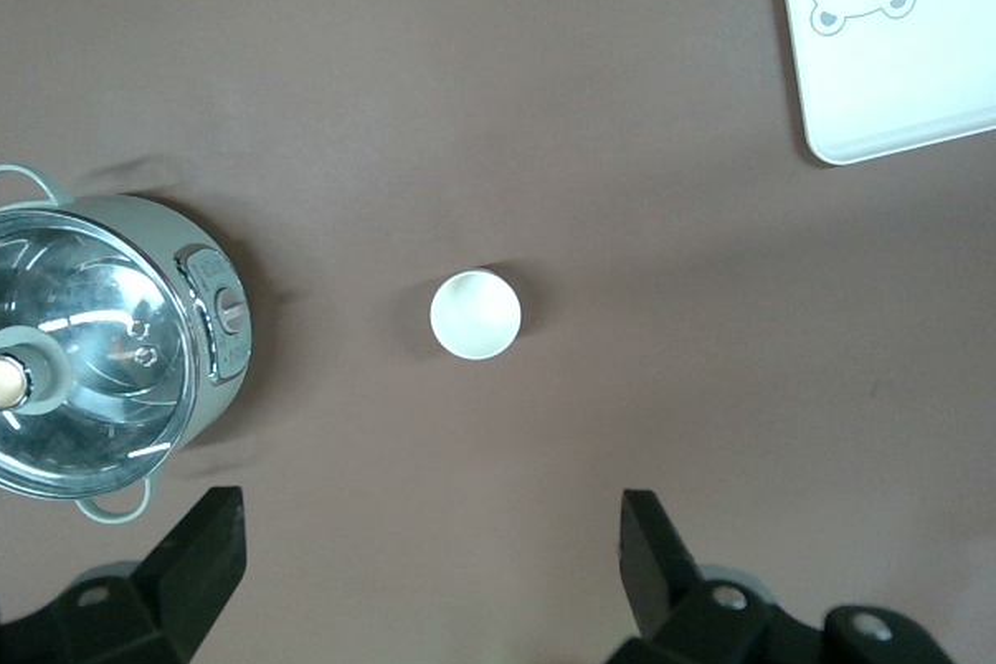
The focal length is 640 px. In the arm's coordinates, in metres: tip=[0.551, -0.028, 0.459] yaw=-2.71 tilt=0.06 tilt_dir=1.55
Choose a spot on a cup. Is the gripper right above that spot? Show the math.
Cup: at (476, 313)
Going straight down, the gripper lands at: (473, 290)
Gap right in the image ≈ 0.002 m
Gap up in the image ≈ -0.020 m
Image right, in the arm's axes = (cos(yaw), sin(yaw)) = (cos(-2.71), sin(-2.71)) = (-0.908, -0.418)
Image up, in the arm's axes = (-sin(yaw), cos(yaw)) = (0.418, -0.908)
Move = gap right × image right + gap up × image up = 0.002 × (-0.908, -0.418) + (-0.020) × (0.418, -0.908) = (-0.010, 0.017) m
Goal = tip + move = (0.551, -0.028) + (-0.010, 0.017) = (0.541, -0.011) m
Distance to move = √((-0.010)² + 0.017²) = 0.01972 m
Lined up (within 0.02 m)? 0.01972 < 0.02, so yes
